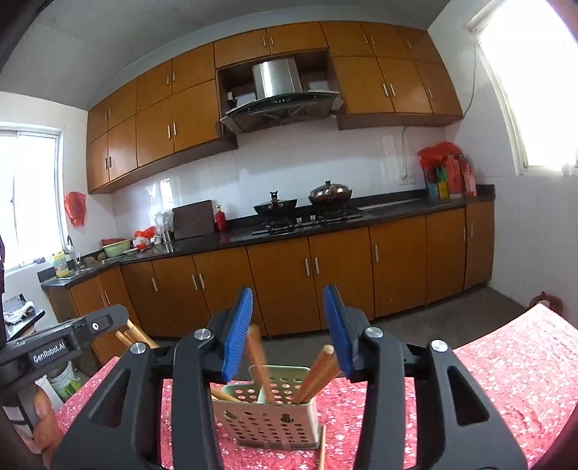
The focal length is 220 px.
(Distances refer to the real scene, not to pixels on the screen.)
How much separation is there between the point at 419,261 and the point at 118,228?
291.4cm

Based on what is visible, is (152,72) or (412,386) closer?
(412,386)

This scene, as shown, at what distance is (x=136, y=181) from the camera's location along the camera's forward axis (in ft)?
6.146

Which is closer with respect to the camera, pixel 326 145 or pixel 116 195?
pixel 326 145

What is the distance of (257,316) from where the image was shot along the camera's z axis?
1.427m

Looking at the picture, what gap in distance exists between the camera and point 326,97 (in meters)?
1.289

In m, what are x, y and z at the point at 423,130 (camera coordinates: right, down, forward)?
(1.286, -0.994, 1.666)

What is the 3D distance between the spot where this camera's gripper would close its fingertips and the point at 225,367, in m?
0.067

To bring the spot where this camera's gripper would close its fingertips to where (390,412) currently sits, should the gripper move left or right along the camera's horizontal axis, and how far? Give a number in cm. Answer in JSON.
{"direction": "right", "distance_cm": 2.7}

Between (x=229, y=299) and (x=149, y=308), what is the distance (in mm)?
757

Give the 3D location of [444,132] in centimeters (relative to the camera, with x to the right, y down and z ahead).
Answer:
(154.9, -101.8, 164.3)

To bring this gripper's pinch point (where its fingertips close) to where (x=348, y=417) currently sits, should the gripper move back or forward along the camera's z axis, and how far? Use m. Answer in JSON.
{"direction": "forward", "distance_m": 0.129}

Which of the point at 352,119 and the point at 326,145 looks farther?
the point at 326,145

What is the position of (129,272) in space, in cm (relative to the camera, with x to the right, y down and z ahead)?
(-127.6, 29.9, 143.9)

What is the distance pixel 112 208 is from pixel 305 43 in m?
2.549

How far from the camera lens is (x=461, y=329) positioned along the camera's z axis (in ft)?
3.368

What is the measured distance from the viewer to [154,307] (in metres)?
1.473

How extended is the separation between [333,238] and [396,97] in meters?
1.197

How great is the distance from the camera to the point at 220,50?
4.252 feet

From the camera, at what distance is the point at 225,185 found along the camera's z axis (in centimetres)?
185.9

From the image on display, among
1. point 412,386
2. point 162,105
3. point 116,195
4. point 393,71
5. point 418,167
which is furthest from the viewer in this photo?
point 116,195

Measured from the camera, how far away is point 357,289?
1359 millimetres

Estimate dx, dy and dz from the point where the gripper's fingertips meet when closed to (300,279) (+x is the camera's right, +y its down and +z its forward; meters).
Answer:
(0.070, 0.236, 1.234)

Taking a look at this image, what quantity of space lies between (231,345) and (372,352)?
0.177ft

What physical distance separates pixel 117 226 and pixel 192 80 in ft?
5.786

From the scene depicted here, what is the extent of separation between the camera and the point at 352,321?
0.289ft

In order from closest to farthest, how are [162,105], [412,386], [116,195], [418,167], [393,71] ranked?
[412,386] < [393,71] < [162,105] < [418,167] < [116,195]
